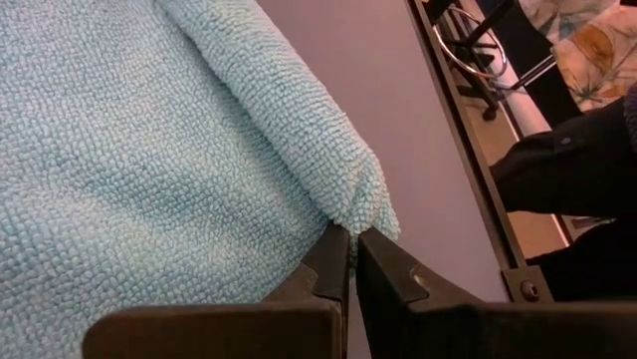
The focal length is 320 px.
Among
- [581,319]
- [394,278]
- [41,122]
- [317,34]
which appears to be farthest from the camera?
[317,34]

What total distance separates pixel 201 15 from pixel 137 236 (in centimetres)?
8.3

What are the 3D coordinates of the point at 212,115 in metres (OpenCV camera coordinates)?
(-0.040, -0.025, 0.119)

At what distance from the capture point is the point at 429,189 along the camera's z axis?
5.79 inches

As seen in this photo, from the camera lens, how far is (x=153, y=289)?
0.09m

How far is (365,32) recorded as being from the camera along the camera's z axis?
0.579 feet

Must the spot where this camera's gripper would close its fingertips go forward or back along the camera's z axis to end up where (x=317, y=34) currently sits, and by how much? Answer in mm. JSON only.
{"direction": "forward", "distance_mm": 49}

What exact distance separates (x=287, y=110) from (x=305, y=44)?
0.06m

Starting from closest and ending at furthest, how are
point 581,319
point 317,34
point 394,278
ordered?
point 581,319 < point 394,278 < point 317,34

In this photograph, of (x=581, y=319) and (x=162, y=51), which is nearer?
(x=581, y=319)

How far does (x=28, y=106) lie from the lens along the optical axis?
9.6 centimetres

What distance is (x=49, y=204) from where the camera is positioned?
0.09m

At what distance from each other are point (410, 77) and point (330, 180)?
10.2 cm

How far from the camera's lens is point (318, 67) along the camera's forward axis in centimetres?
14.9

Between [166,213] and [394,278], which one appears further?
[166,213]

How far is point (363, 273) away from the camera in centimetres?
8.8

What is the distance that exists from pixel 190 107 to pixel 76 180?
43 millimetres

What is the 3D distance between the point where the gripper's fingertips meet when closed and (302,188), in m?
0.03

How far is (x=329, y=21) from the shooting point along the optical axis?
167mm

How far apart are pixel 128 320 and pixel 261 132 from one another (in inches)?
3.76

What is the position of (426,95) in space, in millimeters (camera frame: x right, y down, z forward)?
(58, -48, 177)

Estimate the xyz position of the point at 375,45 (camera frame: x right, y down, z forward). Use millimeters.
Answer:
(30, -75, 175)

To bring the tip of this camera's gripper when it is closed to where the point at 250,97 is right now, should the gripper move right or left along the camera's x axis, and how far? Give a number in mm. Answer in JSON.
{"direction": "left", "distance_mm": 35}

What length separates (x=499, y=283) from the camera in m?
0.14

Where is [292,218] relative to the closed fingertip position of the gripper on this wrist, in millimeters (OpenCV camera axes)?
(-20, -6, 4)

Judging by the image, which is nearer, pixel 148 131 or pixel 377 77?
pixel 148 131
